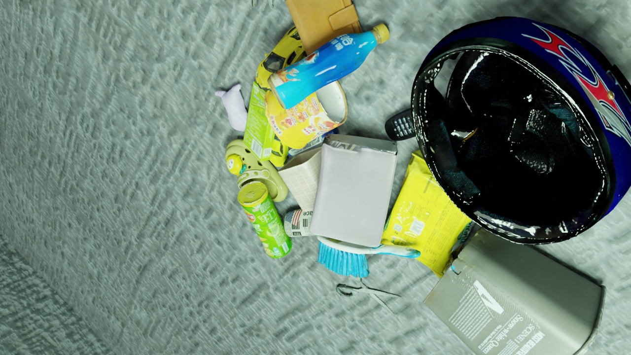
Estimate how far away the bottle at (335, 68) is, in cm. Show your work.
Edges: (275, 95), (388, 28)
Real size parallel to the image plane ~ 22.2 cm
Size in pixels = sqrt((388 - 275)**2 + (95 - 28)**2) = 131 px
Focal length ~ 450 px
Depth = focal length * real size / size in pixels = 450 * 22.2 / 131 = 76.3 cm
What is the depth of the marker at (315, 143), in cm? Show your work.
Edges: (288, 154), (339, 131)
Real size parallel to the image plane ~ 12.0 cm
Size in pixels = sqrt((339 - 288)**2 + (154 - 131)**2) = 56 px
Depth = focal length * real size / size in pixels = 450 * 12.0 / 56 = 96.4 cm
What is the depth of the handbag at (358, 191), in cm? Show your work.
Edges: (362, 137), (347, 242)
Real size parallel to the image plane ~ 20.7 cm
Size in pixels = sqrt((362 - 347)**2 + (242 - 137)**2) = 106 px
Depth = focal length * real size / size in pixels = 450 * 20.7 / 106 = 87.9 cm
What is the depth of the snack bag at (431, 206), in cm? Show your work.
Edges: (428, 166), (382, 244)
Real size parallel to the image plane ~ 17.1 cm
Size in pixels = sqrt((428 - 382)**2 + (244 - 166)**2) = 91 px
Depth = focal length * real size / size in pixels = 450 * 17.1 / 91 = 84.6 cm
